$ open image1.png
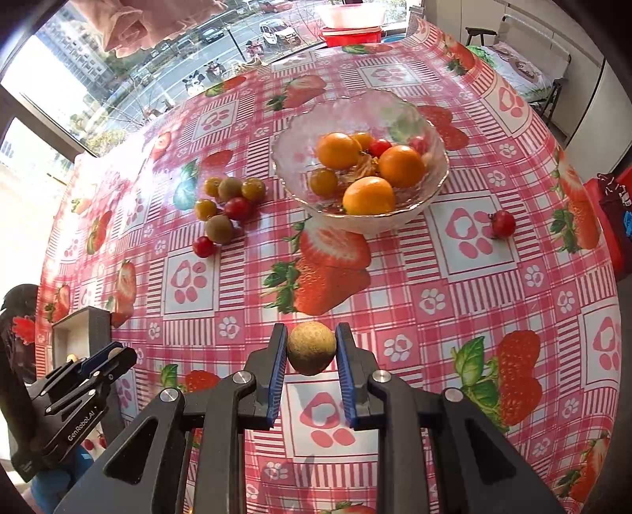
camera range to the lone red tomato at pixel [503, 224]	139 mm
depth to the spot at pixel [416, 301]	157 mm
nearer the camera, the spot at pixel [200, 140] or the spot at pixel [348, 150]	the spot at pixel [348, 150]
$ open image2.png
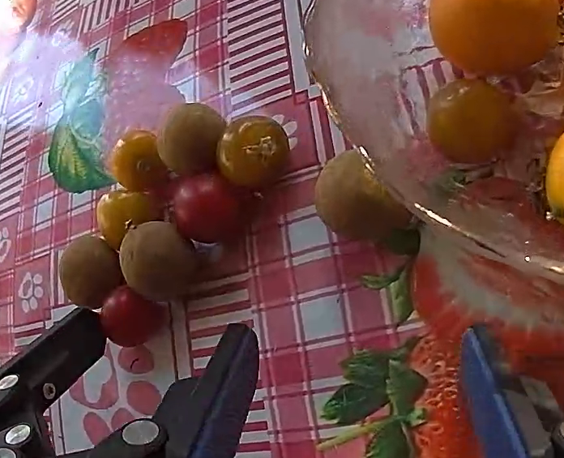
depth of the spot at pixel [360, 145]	96 mm
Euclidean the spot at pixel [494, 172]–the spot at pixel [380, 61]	44 mm
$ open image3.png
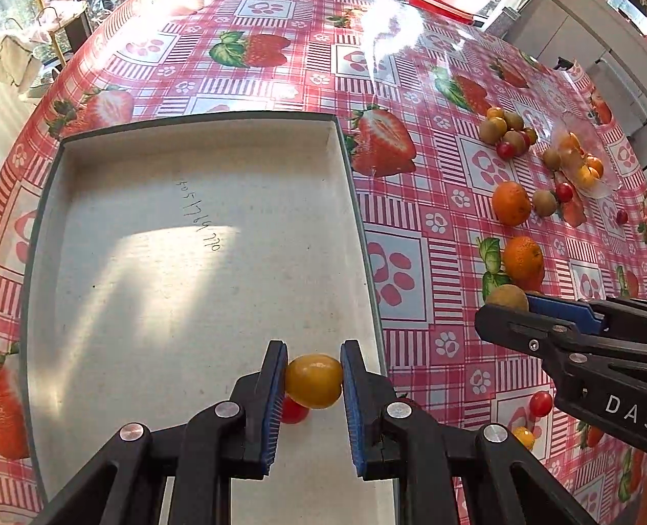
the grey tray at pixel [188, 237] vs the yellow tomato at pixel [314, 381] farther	the grey tray
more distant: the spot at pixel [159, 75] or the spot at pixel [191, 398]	the spot at pixel [159, 75]
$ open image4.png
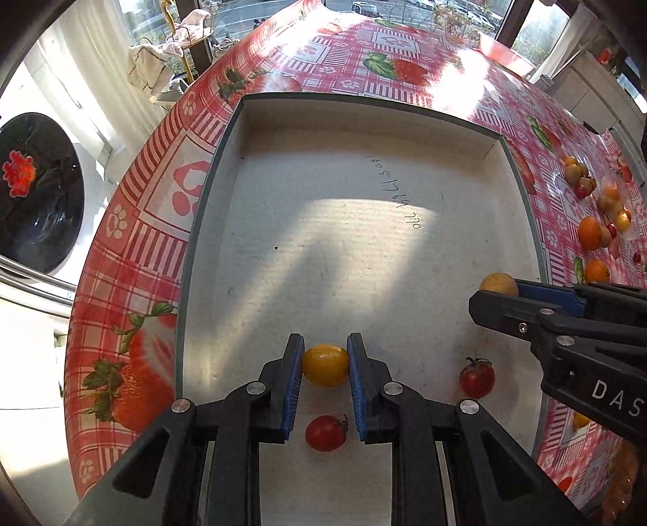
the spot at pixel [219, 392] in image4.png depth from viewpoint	122 mm
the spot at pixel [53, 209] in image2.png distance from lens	211 mm
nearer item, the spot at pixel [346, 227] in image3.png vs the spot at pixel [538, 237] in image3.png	the spot at pixel [346, 227] in image3.png
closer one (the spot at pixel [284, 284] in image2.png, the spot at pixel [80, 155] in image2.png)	the spot at pixel [284, 284] in image2.png
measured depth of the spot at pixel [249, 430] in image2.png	143 mm
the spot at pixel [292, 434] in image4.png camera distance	118 mm
